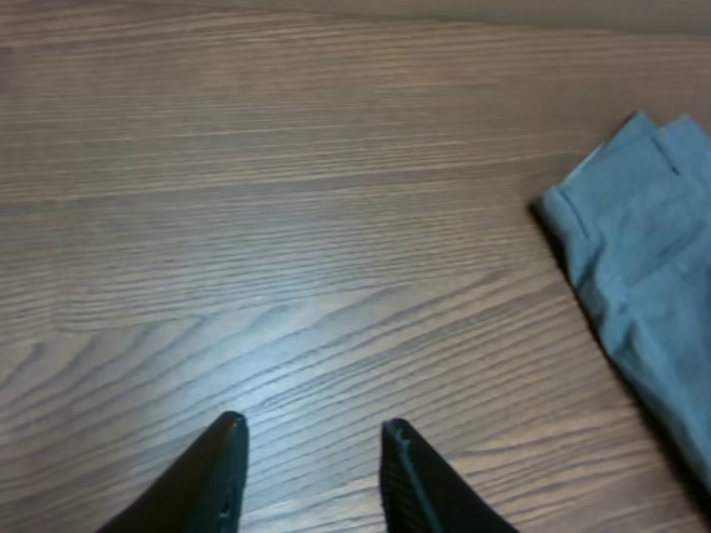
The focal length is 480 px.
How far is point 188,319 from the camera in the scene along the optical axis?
296 mm

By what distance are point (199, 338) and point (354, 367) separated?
10.4cm

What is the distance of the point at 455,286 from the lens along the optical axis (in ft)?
1.230

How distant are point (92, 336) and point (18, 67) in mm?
198

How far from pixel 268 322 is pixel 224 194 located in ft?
0.314

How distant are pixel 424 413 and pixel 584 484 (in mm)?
133

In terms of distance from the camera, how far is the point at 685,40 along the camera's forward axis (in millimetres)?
613

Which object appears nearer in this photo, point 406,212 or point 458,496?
point 458,496

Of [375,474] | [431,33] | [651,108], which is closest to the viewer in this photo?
[375,474]

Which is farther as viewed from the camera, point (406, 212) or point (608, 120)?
point (608, 120)

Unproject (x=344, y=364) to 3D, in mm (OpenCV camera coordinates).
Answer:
(-8, 66, 322)

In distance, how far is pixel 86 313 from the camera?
10.84 inches

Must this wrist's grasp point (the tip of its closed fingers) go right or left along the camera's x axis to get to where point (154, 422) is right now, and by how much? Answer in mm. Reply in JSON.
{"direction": "left", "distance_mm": 108}

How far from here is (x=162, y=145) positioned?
1.077ft

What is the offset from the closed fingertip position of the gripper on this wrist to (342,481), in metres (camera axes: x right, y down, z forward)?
(0.000, 0.099, 0.201)

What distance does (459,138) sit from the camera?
42.9 cm

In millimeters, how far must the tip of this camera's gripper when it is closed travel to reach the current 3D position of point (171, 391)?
213

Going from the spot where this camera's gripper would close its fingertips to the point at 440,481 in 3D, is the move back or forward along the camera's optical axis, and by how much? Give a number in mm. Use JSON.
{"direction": "back", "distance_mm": 28}

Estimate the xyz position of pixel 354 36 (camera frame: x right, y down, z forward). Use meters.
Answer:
(-0.001, -0.204, 0.427)

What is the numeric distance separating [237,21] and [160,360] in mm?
280

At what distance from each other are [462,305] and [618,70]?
1.196 feet

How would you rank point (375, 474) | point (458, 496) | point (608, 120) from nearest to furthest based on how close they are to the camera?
point (458, 496) → point (375, 474) → point (608, 120)

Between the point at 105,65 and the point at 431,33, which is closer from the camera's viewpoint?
the point at 105,65

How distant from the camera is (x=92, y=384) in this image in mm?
264

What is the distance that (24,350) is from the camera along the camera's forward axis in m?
0.257

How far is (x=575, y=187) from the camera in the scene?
41.9cm

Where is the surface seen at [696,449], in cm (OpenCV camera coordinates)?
(24.5, 13.2, 36.4)
